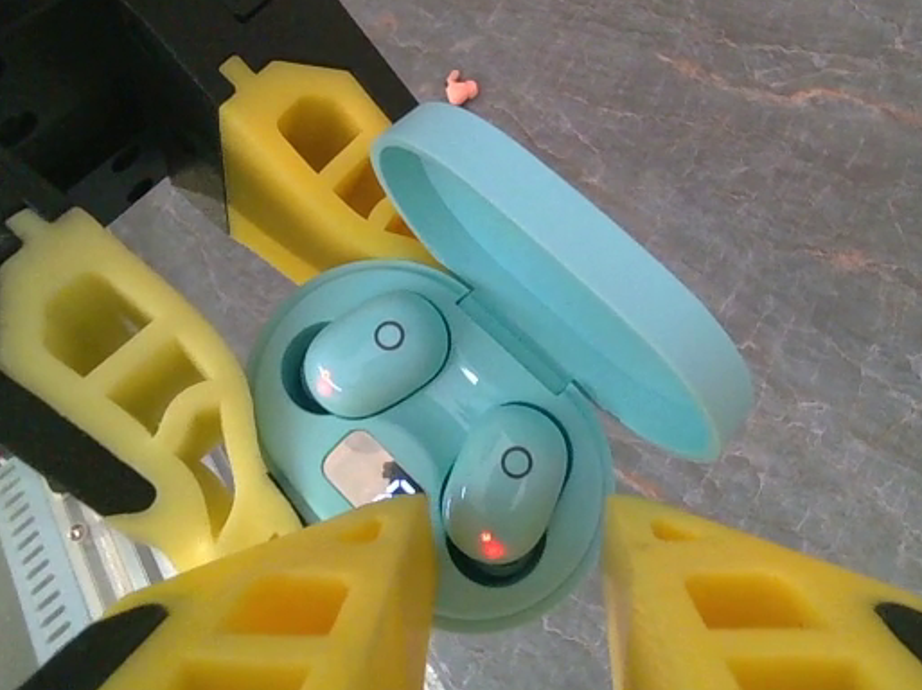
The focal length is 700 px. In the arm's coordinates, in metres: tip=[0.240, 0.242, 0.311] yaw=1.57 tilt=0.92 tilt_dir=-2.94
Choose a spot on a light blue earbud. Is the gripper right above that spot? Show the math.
Light blue earbud: at (385, 347)
Spot straight below the gripper: (517, 529)
Offset right in the picture: about -0.017 m
Offset up in the picture: about 0.023 m
Picture right, in the arm's axes = (cos(yaw), sin(yaw)) = (cos(1.57), sin(1.57)) = (0.001, 1.000)
Picture up, in the arm's axes = (-sin(yaw), cos(yaw)) = (-1.000, 0.001)
Move = offset right * picture right + offset up * picture up = -0.017 * (0.001, 1.000) + 0.023 * (-1.000, 0.001) = (-0.023, -0.017) m
New position = tip + move = (0.240, 0.242) + (-0.023, -0.017) = (0.217, 0.225) m
Length of the move = sqrt((-0.023)^2 + (-0.017)^2) = 0.029 m
Lined up (within 0.02 m)? 0.029 >= 0.02, so no
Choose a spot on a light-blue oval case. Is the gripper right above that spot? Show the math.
Light-blue oval case: at (568, 320)
Spot straight below the gripper: (517, 529)
Offset right in the picture: about 0.007 m
Offset up in the picture: about 0.030 m
Picture right, in the arm's axes = (cos(yaw), sin(yaw)) = (cos(1.57), sin(1.57)) = (0.001, 1.000)
Picture up, in the arm's axes = (-sin(yaw), cos(yaw)) = (-1.000, 0.001)
Move = offset right * picture right + offset up * picture up = 0.007 * (0.001, 1.000) + 0.030 * (-1.000, 0.001) = (-0.030, 0.007) m
New position = tip + move = (0.240, 0.242) + (-0.030, 0.007) = (0.210, 0.249) m
Length of the move = sqrt((-0.030)^2 + 0.007^2) = 0.031 m
Lined up (within 0.02 m)? 0.031 >= 0.02, so no
